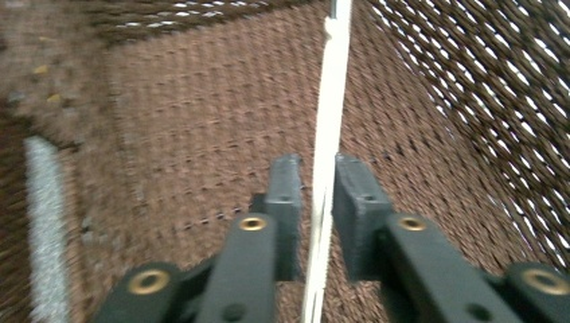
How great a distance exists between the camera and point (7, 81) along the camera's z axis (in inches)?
4.61

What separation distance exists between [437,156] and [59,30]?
0.27 metres

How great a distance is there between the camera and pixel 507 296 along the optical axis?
0.184 feet

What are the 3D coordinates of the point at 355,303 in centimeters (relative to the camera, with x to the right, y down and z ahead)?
(4.5, 9.2, 18.8)

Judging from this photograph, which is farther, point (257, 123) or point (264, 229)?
point (257, 123)

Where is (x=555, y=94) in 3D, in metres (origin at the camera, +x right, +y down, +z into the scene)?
(0.151, -0.037, 0.162)

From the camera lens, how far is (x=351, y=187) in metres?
0.08

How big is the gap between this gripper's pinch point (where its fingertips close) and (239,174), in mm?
112

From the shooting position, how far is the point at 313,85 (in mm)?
251

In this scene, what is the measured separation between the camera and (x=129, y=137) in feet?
0.74

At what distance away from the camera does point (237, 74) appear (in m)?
0.25

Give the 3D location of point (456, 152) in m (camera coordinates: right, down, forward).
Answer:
(0.135, -0.007, 0.229)

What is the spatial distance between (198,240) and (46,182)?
3.64 inches

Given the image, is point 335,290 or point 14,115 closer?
point 14,115

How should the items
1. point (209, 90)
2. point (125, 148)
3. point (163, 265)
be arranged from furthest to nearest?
point (209, 90), point (125, 148), point (163, 265)

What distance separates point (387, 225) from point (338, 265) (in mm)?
137

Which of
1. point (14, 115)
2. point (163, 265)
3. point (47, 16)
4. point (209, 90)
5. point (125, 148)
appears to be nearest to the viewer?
point (163, 265)

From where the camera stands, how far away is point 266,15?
28.2 centimetres

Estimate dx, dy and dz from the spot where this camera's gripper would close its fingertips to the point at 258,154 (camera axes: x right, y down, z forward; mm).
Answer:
(-30, -13, 111)

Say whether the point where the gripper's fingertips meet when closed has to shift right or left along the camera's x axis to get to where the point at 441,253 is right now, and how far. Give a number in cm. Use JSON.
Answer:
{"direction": "right", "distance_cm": 2.3}

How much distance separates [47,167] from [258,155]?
127mm

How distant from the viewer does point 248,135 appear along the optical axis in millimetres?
230

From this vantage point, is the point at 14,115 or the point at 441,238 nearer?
the point at 441,238

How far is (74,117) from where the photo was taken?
163 millimetres

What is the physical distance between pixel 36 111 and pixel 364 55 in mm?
241

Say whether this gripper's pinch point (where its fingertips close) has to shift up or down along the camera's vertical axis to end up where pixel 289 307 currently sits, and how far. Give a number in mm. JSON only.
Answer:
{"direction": "down", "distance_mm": 85}
